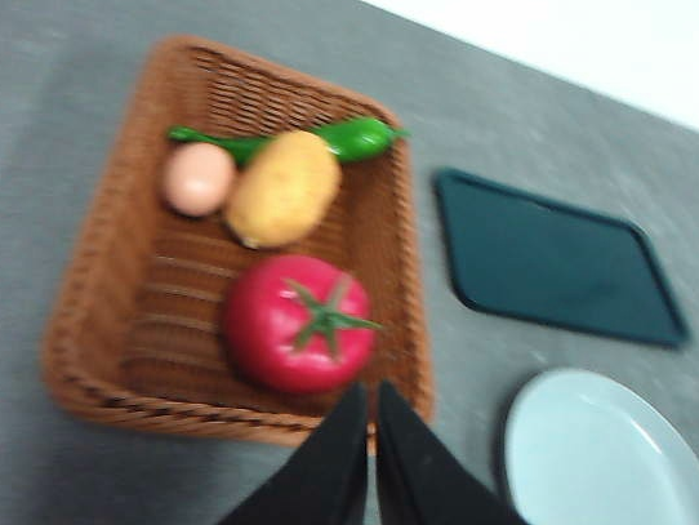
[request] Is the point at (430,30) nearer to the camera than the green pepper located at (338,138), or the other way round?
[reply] The green pepper located at (338,138).
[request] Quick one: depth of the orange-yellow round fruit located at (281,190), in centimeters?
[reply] 36.6 centimeters.
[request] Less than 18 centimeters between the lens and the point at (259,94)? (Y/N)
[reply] N.
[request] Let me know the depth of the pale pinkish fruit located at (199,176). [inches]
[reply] 14.7 inches.
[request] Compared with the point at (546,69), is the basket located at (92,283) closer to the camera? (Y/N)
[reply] Y.
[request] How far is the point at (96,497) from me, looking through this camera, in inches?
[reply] 11.4 inches.
